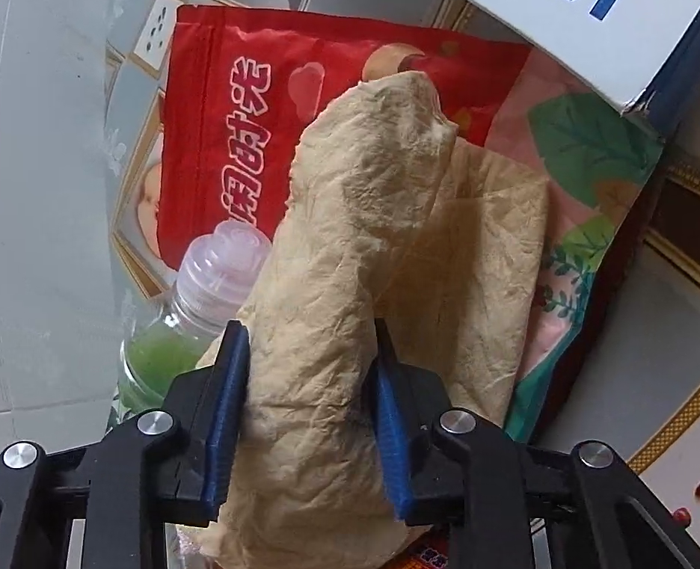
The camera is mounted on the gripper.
Report the depth value at the spot at pixel 356,490. (Unit: cm) Number only.
10.1
Work out how far the spot at pixel 356,490 is from the spot at pixel 54,487. (Unit: cm) Number only.
6.5
Please compute the straight-line distance between the spot at pixel 653,449 and the spot at pixel 52,513. (Unit: cm) Number only.
14.4
In this image, is the spot at pixel 54,487 over 3 cm away from the camera?
yes
I want to know how far the spot at pixel 52,513 is from the camera. (Unit: cm) Number only.
6.3
